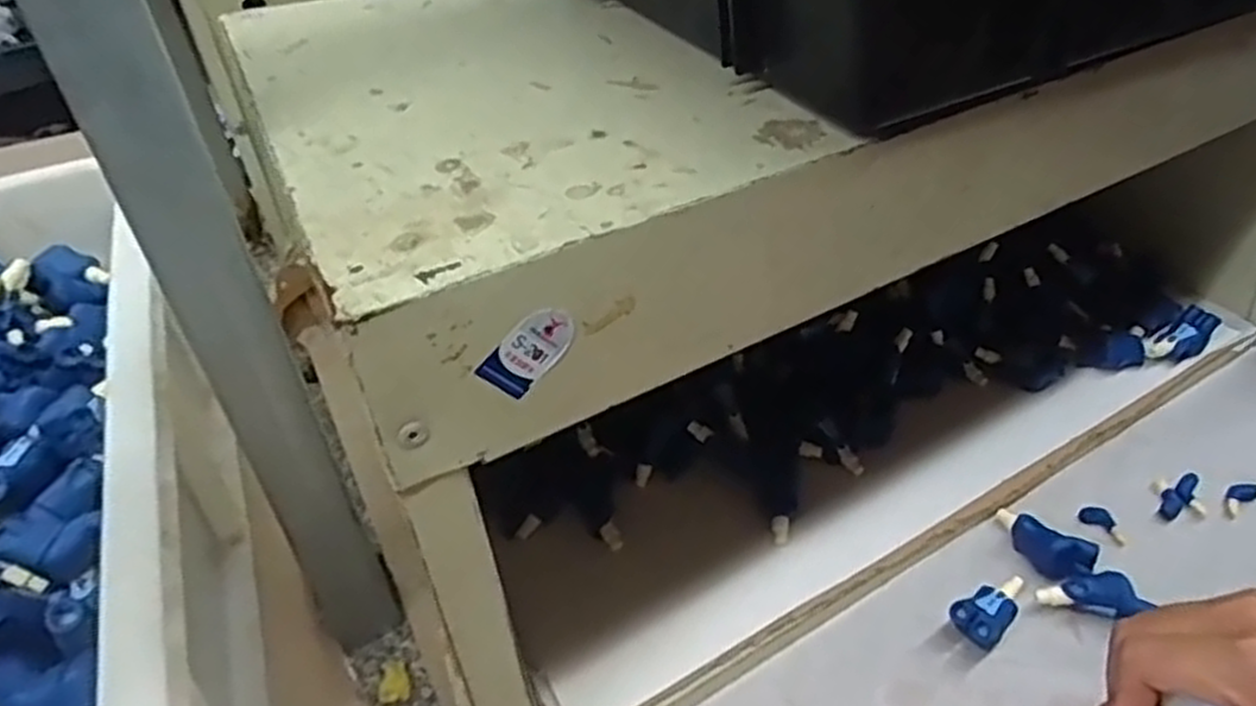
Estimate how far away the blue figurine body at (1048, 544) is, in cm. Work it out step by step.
Opposite edges: (995, 518), (1097, 562)
Physical span ~ 6.2 cm
Apparent span = sqrt((1097 - 995)**2 + (562 - 518)**2) = 111 px
Focal length ~ 850 px
Depth = focal length * physical span / apparent span = 850 * 6.2 / 111 = 47.5 cm
